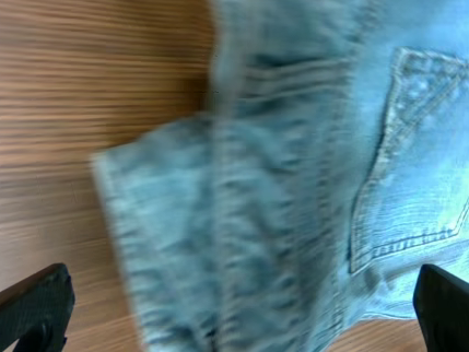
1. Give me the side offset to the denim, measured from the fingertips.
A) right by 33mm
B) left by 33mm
A)
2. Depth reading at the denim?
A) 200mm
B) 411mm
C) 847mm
A)
